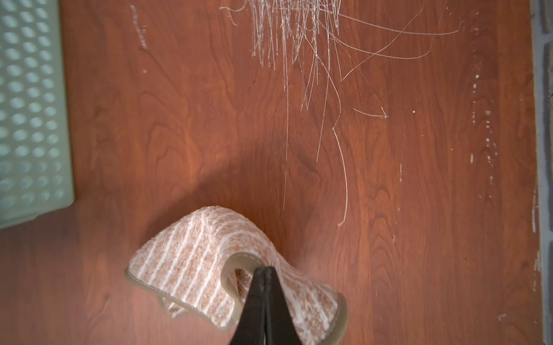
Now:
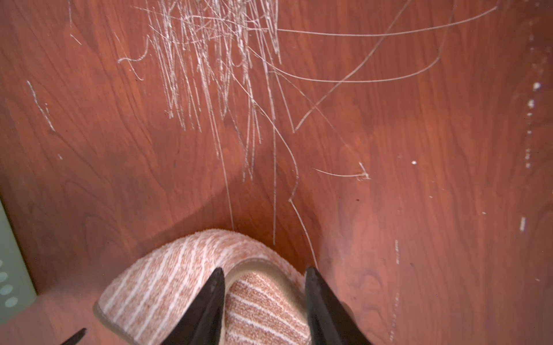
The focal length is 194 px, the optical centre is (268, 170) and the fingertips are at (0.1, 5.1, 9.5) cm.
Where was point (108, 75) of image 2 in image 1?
[208, 16]
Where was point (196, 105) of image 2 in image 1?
[275, 50]
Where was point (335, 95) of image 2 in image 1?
[370, 61]
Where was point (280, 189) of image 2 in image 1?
[327, 119]
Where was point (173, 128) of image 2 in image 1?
[253, 64]
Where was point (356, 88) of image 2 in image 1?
[383, 60]
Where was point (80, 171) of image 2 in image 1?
[160, 85]
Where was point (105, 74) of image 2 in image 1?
[205, 14]
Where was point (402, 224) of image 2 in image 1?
[405, 153]
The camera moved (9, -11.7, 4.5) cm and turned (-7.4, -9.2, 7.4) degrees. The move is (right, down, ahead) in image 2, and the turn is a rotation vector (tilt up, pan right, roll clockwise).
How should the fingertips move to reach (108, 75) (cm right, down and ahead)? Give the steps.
In image 1: (208, 16)
Lens distortion: small
Without the rotation = (208, 16) rotated by (7.4, 9.2, -7.4) degrees = (214, -13)
Shift in x = 214 - 108 = 106 px
Pixels from centre = 214 - 268 = -54 px
Depth = (focal length · move right - pixels from centre · move ahead) / shift = (194 · 9 - (-54) · 4.5) / 106 = (1746 - (-243)) / 106 = 1989 / 106 = 18.8 cm
Right of the camera ≈ -15.5 cm
Down from the camera ≈ -8.6 cm
Offset = (right, down, depth) - fingertips = (-15.5, -8.6, 18.8) - (0.1, 5.1, 9.5) = (-15.6, -13.7, 9.3) cm
Between the fingers? no
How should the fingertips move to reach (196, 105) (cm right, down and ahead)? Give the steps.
In image 1: (275, 50)
Lens distortion: small, but non-square pixels can throw off triangulation
Depth by eye ≈ 17.4 cm
Right of the camera ≈ -6.4 cm
Down from the camera ≈ -5.4 cm
Offset = (right, down, depth) - fingertips = (-6.4, -5.4, 17.4) - (0.1, 5.1, 9.5) = (-6.5, -10.5, 7.9) cm
Between the fingers? no
